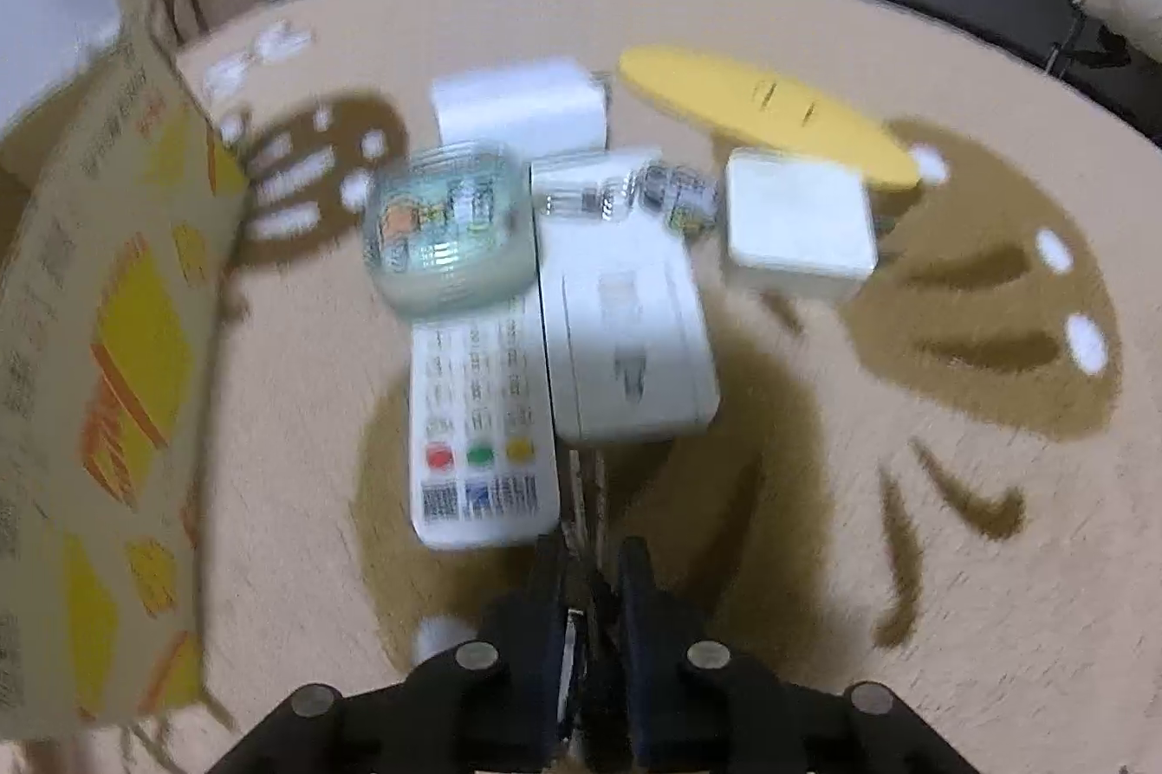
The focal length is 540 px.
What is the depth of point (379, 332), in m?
0.177
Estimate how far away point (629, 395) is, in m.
0.153
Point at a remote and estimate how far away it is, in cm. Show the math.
Pixel: (483, 430)
Edges: (408, 426), (550, 413)
Span in pixels = sqrt((550 - 408)^2 + (426 - 413)^2) = 143 px
Physical span ≈ 4.2 cm
Depth = focal length * physical span / span in pixels = 540 * 4.2 / 143 = 15.9 cm
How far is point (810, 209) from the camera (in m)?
0.157
